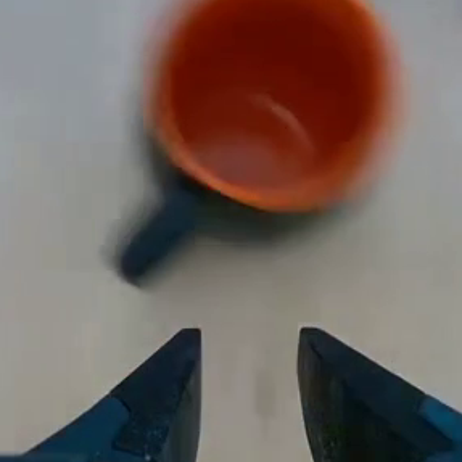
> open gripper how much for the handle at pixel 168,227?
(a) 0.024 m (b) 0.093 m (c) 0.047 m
(a)
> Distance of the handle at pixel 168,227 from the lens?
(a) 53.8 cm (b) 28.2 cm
(b)
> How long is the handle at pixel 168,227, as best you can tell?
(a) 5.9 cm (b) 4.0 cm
(a)
